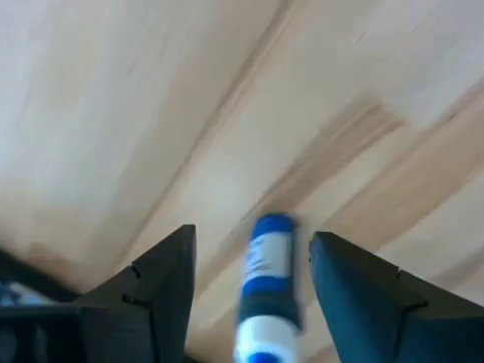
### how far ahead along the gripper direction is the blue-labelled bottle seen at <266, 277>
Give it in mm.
52 mm.

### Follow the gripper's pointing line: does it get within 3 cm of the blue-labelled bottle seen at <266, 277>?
Nope

